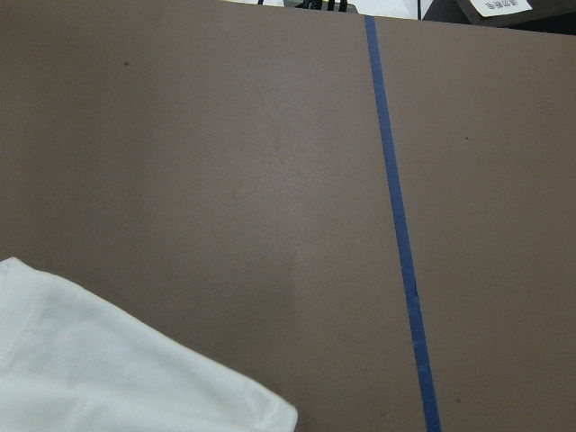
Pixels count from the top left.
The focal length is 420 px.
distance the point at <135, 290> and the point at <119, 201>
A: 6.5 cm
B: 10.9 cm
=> A: 6.5 cm
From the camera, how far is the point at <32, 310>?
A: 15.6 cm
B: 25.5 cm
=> B: 25.5 cm
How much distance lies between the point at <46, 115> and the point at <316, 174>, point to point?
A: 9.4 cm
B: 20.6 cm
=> B: 20.6 cm
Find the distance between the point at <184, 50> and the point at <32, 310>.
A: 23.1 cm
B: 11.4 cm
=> A: 23.1 cm
